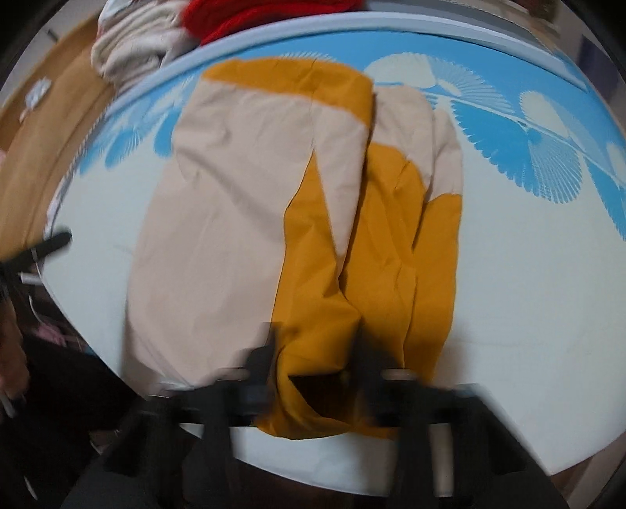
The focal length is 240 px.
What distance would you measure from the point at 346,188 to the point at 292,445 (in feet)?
0.792

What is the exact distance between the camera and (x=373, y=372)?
2.95 inches

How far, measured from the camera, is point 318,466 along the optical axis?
180mm

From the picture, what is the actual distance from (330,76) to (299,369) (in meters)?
0.244

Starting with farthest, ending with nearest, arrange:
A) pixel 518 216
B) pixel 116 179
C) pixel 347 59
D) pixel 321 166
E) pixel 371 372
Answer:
pixel 116 179
pixel 347 59
pixel 518 216
pixel 321 166
pixel 371 372

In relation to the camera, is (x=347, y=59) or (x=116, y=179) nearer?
(x=347, y=59)

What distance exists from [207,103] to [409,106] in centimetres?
21.5

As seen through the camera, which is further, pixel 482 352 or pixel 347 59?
pixel 347 59

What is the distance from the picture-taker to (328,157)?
0.168 meters

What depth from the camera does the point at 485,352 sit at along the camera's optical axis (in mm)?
175

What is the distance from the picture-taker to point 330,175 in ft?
0.539

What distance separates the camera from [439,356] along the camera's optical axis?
0.613 ft

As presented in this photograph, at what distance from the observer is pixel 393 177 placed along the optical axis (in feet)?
0.568

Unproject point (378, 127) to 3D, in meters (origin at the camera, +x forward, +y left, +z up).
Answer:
(0.187, -0.058, 0.124)

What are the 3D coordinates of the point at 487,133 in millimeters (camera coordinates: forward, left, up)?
(228, -239, 180)

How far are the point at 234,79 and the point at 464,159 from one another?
279 millimetres

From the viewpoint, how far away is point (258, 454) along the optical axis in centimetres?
19.7
